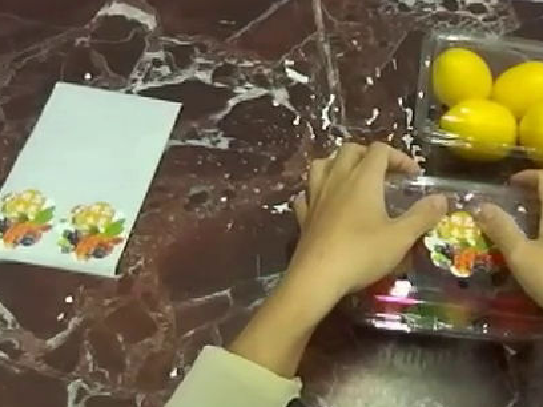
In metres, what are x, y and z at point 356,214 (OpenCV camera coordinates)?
(0.059, 0.008, 0.482)

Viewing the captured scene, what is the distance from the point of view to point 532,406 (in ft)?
1.706

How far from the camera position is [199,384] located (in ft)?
1.417

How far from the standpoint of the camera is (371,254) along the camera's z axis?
0.466 m

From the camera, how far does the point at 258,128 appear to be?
0.678 m

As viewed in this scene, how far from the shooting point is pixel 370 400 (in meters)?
0.530

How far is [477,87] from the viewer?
2.086ft

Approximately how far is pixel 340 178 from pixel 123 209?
0.690ft

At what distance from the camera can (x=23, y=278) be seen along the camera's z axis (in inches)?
23.50

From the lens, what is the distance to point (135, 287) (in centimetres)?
59.2

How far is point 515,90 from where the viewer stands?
633mm

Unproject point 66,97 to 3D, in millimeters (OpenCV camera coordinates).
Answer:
(-191, -100, 694)

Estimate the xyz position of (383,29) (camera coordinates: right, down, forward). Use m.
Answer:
(0.121, -0.189, 0.744)
